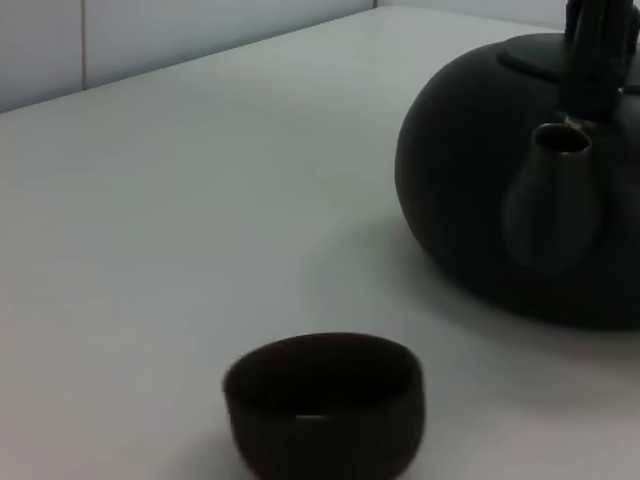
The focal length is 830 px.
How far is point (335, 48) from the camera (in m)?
0.682
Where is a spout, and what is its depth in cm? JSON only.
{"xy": [554, 205], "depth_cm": 22.7}
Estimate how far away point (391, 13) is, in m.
0.832
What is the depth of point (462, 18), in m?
0.814
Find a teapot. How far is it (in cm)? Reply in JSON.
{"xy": [533, 157], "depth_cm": 21.8}
